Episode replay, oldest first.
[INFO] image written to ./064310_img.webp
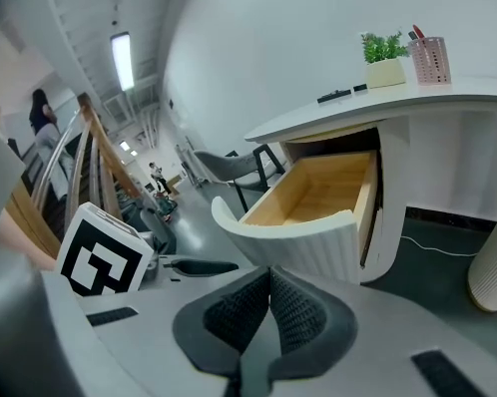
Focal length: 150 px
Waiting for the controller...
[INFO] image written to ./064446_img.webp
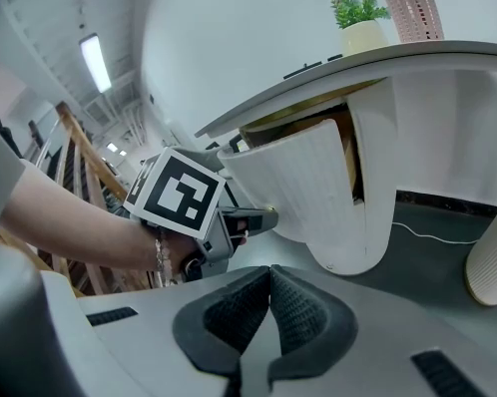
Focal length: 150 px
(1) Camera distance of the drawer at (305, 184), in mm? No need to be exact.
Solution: 184 mm
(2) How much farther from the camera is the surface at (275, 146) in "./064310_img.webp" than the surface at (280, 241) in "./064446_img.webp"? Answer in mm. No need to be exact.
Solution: 191 mm
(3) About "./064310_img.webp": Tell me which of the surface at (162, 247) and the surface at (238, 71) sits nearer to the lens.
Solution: The surface at (238, 71)
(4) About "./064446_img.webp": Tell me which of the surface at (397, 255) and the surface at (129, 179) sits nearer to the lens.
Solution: The surface at (397, 255)
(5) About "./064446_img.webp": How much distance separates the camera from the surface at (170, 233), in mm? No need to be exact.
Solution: 149 mm
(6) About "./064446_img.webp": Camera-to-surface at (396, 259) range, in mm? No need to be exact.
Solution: 469 mm
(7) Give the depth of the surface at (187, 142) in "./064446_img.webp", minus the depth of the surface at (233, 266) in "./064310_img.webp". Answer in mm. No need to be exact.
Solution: 2371 mm
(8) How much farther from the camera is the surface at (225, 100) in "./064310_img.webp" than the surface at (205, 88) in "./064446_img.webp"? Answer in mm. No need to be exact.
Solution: 186 mm
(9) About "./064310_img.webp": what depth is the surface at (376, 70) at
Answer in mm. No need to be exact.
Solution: 269 mm
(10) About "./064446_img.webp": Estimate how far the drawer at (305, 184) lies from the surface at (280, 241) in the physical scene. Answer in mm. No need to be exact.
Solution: 855 mm
